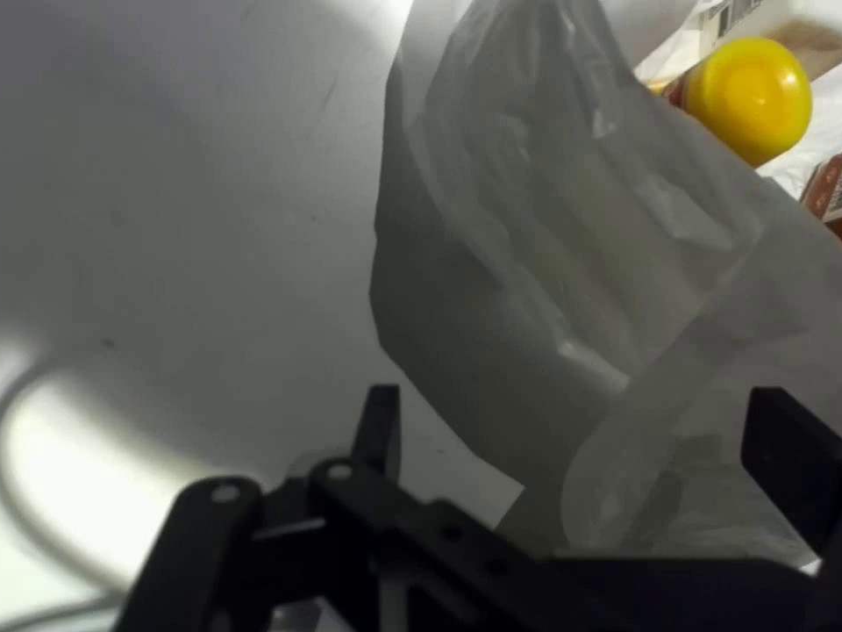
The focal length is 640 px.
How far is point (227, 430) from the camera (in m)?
0.20
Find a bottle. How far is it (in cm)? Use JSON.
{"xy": [741, 90], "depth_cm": 18.1}
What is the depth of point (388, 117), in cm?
22.2
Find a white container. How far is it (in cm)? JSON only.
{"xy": [823, 27], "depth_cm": 19.7}
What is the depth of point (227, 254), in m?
0.21
